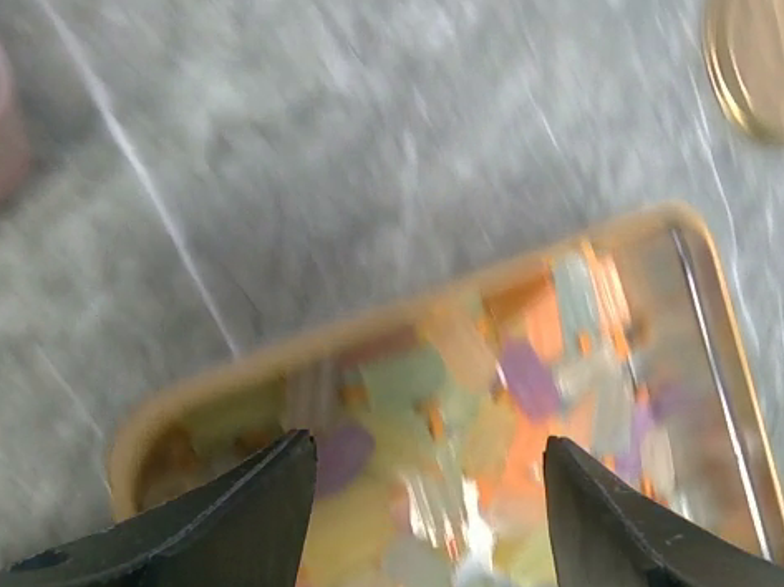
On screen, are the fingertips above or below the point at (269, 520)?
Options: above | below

above

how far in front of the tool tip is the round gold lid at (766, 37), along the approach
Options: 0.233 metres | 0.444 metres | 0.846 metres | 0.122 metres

0.233 metres

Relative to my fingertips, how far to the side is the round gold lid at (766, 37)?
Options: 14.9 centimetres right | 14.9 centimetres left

14.9 centimetres right

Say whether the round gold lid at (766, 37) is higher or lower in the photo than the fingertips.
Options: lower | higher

higher

